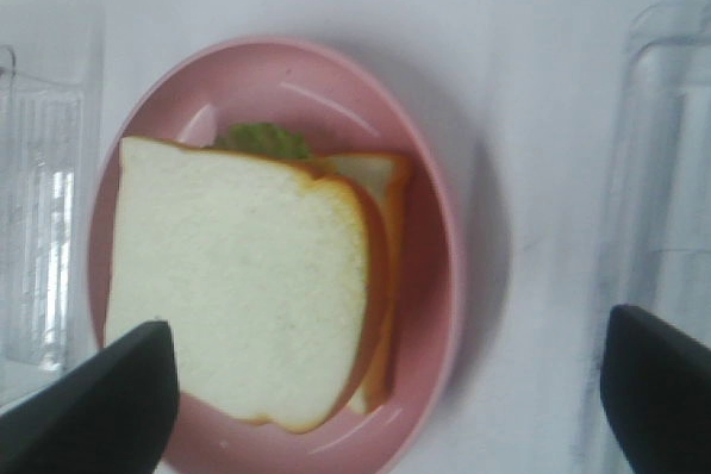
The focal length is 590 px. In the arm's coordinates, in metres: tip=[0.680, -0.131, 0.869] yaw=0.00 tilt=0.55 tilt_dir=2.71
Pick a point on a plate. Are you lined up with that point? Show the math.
Plate: at (294, 83)
Spot straight below the gripper: (539, 239)
Error right in the picture ≈ -0.112 m
Error up in the picture ≈ 0.063 m
Picture right, in the arm's axes = (cos(yaw), sin(yaw)) = (cos(0.00), sin(0.00)) = (1.000, 0.000)
Picture up, in the arm's axes = (-sin(yaw), cos(yaw)) = (0.000, 1.000)
Move = error right × picture right + error up × picture up = -0.112 × (1.000, 0.000) + 0.063 × (0.000, 1.000) = (-0.112, 0.063) m
Goal = tip + move = (0.680, -0.131) + (-0.112, 0.063) = (0.568, -0.068) m
Distance to move = √((-0.112)² + 0.063²) = 0.129 m
Lined up (within 0.02 m)? 0.129 ≥ 0.02, so no
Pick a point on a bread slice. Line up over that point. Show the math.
Bread slice: at (257, 253)
Spot straight below the gripper: (539, 239)
Error right in the picture ≈ -0.098 m
Error up in the picture ≈ -0.006 m
Picture right, in the arm's axes = (cos(yaw), sin(yaw)) = (cos(0.00), sin(0.00)) = (1.000, 0.000)
Picture up, in the arm's axes = (-sin(yaw), cos(yaw)) = (0.000, 1.000)
Move = error right × picture right + error up × picture up = -0.098 × (1.000, 0.000) + (-0.006) × (0.000, 1.000) = (-0.098, -0.006) m
Goal = tip + move = (0.680, -0.131) + (-0.098, -0.006) = (0.582, -0.137) m
Distance to move = √((-0.098)² + (-0.006)²) = 0.098 m
Lined up to begin with (within 0.02 m)? 0.098 ≥ 0.02, so no
